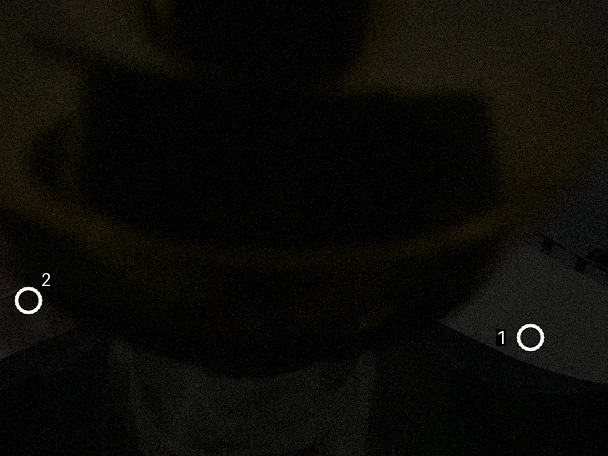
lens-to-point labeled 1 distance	0.301 m
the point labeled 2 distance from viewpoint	0.207 m
